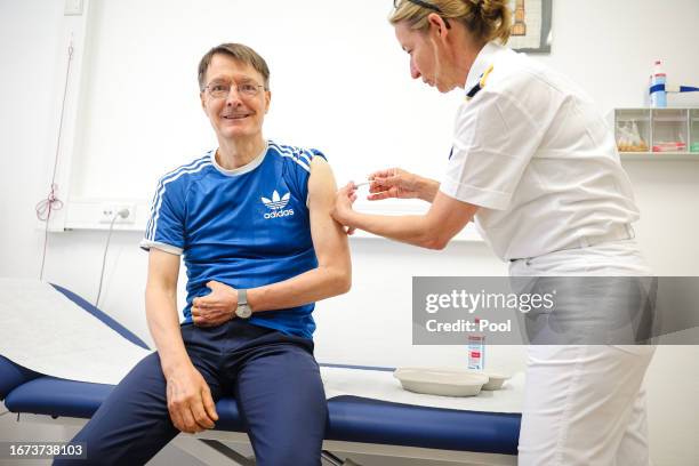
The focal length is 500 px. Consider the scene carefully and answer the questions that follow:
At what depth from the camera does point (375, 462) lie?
190cm

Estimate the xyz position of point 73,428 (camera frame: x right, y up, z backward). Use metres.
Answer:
(-1.15, -0.81, -2.07)

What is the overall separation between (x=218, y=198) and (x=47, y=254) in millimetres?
1546

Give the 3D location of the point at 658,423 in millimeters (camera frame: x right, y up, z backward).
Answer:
(1194, -735, -1932)

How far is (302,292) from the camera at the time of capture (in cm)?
122

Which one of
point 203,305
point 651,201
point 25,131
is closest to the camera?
point 203,305

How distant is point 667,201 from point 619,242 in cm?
132

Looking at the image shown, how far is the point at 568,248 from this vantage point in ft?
3.11

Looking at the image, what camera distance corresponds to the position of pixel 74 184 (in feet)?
7.89

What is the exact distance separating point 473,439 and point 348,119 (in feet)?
4.83

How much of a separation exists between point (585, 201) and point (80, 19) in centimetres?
251

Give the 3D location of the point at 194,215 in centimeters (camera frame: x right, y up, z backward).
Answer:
(-42, 5, -135)

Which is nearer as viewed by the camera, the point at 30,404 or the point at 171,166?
the point at 30,404

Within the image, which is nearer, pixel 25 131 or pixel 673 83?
pixel 673 83

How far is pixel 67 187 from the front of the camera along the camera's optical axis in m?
2.38

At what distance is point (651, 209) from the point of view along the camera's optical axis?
79.5 inches

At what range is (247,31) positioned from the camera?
7.63 ft

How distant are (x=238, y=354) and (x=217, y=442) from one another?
0.31 m

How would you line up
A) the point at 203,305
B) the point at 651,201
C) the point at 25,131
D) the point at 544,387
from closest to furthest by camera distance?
the point at 544,387 → the point at 203,305 → the point at 651,201 → the point at 25,131

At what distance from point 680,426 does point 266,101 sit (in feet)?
6.35

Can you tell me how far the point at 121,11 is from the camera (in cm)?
245

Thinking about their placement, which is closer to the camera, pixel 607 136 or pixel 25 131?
pixel 607 136

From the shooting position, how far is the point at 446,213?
0.99 metres
